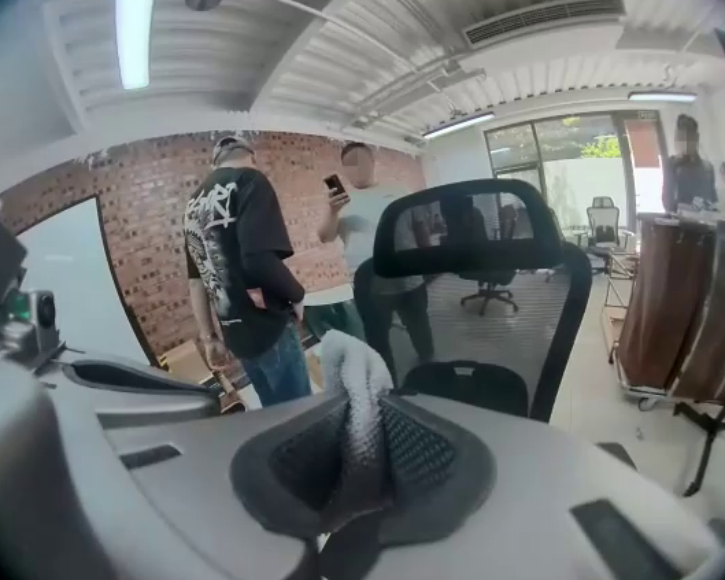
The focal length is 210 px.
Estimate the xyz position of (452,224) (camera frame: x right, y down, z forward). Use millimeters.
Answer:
(154, -113, 326)

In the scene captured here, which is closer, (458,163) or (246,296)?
(246,296)

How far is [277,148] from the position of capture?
1767 millimetres

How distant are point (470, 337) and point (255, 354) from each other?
66.3 cm

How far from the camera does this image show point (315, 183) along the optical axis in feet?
6.90

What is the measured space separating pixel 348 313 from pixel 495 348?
4.725ft

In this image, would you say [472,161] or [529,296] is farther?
[472,161]

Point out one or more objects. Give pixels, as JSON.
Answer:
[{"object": "cloth", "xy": [354, 392]}]

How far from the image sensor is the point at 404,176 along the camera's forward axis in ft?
10.25

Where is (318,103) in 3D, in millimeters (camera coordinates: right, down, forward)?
(-527, -2181, 1903)

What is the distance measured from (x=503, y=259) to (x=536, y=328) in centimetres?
15.4

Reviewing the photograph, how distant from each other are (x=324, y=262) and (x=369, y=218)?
1306 millimetres

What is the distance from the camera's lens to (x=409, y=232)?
36.3cm

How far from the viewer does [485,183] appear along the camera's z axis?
0.28 meters

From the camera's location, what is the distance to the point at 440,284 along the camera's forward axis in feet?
1.26

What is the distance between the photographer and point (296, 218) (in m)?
2.00

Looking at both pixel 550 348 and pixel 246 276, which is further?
pixel 246 276

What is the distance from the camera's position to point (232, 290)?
0.59 meters
